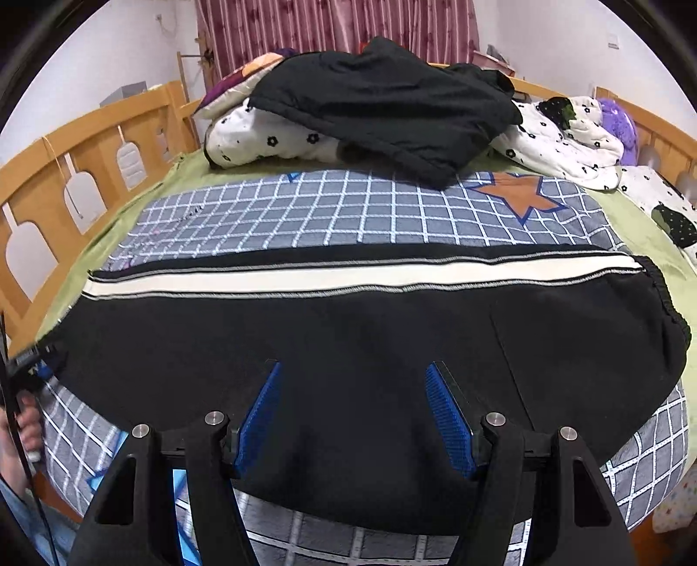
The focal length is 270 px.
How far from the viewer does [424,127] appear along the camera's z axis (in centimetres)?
39.1

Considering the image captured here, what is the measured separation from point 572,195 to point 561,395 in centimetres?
41.9

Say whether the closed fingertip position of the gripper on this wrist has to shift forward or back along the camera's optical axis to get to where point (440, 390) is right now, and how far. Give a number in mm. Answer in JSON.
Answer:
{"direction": "back", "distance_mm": 37}

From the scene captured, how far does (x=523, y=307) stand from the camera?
0.727 ft

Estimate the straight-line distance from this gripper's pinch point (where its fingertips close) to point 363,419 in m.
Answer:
0.062

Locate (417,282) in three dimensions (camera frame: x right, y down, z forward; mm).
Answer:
(64, -14, 261)

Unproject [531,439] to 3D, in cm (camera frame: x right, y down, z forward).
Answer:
(5.6, 4.4, 6.2)

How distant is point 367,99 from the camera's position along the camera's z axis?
0.390m

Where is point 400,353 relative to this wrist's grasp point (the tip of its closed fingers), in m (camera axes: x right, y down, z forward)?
(0.036, 0.008, 0.078)

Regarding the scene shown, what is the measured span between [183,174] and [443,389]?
100.1 cm

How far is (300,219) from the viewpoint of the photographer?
389 mm

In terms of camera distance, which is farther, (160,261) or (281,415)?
(160,261)

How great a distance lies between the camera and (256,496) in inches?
5.51

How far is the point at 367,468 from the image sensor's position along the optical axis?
0.491 feet

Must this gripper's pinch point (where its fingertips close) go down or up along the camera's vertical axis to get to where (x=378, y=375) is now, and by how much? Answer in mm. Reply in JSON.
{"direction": "down", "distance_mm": 22}

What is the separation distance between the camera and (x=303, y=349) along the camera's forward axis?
22.0cm

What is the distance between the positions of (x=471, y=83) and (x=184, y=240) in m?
0.623

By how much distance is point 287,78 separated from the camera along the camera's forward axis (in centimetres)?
41.7

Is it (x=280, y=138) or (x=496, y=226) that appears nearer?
(x=496, y=226)

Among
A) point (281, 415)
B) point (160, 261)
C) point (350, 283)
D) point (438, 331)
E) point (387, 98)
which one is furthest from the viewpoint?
point (387, 98)

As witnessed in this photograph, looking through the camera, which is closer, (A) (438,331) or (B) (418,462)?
(B) (418,462)

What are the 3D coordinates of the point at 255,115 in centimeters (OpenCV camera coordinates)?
(-22.5, -42.0, 48.7)

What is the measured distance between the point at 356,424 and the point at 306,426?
36mm

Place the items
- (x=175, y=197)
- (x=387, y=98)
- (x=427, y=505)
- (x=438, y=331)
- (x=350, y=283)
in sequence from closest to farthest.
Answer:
1. (x=427, y=505)
2. (x=438, y=331)
3. (x=350, y=283)
4. (x=387, y=98)
5. (x=175, y=197)

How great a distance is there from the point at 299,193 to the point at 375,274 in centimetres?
26.4

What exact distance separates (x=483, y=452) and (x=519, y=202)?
46.5 centimetres

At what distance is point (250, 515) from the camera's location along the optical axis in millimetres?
131
